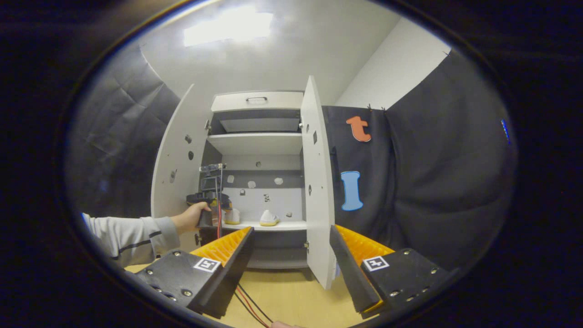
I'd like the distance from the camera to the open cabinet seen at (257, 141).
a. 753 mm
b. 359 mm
a.
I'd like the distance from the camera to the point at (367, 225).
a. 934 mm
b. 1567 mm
a.
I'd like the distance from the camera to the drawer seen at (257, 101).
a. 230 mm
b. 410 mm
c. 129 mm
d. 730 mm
d.
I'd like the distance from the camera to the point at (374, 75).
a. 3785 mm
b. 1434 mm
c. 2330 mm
b.
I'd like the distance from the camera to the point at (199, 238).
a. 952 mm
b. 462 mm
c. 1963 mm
b.
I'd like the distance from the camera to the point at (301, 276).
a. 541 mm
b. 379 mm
a.
